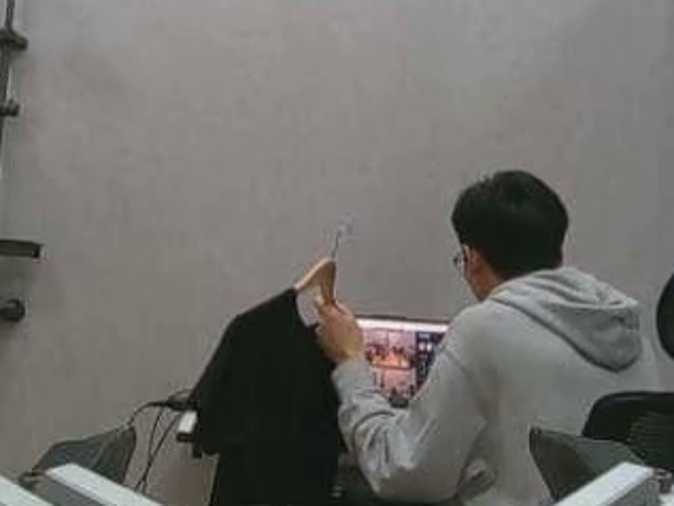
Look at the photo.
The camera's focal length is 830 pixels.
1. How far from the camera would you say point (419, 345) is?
Roughly 213.3 cm from the viewpoint.
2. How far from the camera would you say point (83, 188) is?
Roughly 224.8 cm from the viewpoint.
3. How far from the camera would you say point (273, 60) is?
Roughly 232.1 cm from the viewpoint.
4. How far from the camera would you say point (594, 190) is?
Roughly 240.0 cm from the viewpoint.
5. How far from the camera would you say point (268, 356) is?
Roughly 143.7 cm from the viewpoint.
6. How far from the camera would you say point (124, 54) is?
Roughly 227.8 cm from the viewpoint.
